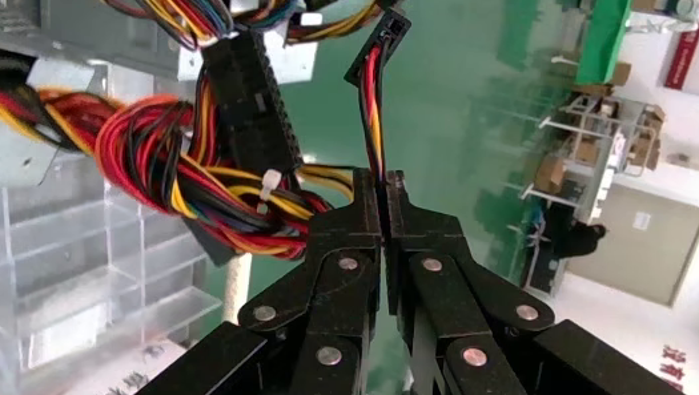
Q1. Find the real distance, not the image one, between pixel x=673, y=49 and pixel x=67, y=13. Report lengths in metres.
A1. 7.293 m

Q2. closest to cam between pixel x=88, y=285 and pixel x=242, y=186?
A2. pixel x=242, y=186

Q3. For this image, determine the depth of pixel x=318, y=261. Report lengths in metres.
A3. 0.121 m

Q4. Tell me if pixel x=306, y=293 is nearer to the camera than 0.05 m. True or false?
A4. false

